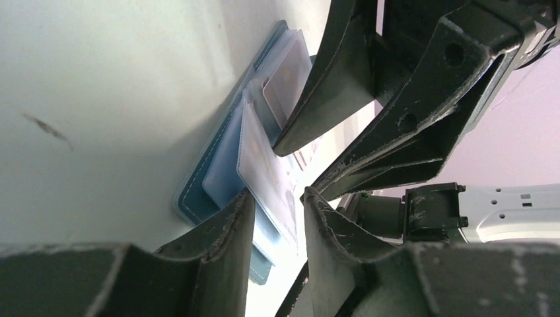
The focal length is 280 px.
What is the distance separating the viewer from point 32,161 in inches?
3.03

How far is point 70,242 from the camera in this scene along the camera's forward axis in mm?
86

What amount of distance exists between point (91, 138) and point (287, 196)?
0.428 feet

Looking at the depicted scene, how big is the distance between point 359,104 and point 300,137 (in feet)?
0.15

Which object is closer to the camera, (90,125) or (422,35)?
(90,125)

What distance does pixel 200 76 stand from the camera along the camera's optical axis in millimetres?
135

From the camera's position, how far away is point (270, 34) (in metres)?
0.20

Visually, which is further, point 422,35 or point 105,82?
point 422,35

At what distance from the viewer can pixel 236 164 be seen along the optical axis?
139mm

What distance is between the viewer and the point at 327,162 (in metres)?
0.32

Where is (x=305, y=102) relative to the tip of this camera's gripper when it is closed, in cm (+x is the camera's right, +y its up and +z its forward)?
(1.6, 5.1, 1.7)

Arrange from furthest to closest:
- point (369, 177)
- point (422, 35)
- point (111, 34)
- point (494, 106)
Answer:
1. point (494, 106)
2. point (369, 177)
3. point (422, 35)
4. point (111, 34)

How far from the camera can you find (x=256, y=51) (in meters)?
0.18

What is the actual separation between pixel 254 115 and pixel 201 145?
0.136 feet

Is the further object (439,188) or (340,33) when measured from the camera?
(439,188)

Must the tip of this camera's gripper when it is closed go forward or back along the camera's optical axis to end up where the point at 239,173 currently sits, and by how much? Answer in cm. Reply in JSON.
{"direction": "back", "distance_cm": 2.1}

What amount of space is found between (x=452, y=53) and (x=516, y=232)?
327 millimetres

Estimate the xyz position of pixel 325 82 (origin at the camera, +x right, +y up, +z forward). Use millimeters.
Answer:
(25, 44, 160)

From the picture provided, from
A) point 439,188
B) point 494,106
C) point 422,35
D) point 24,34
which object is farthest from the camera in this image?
point 494,106

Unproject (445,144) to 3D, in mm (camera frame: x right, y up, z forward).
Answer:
(81, 7, 140)

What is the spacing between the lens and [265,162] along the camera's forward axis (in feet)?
0.55

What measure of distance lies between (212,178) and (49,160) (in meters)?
0.06

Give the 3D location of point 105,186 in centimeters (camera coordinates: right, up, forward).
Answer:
(-6.0, -0.9, 9.6)

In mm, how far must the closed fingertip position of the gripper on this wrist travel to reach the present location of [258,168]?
17

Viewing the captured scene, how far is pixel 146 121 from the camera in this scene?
0.11 meters

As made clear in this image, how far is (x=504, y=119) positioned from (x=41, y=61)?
0.74 meters

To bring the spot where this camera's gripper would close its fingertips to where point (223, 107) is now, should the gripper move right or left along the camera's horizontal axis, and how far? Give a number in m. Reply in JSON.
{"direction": "left", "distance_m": 0.029}
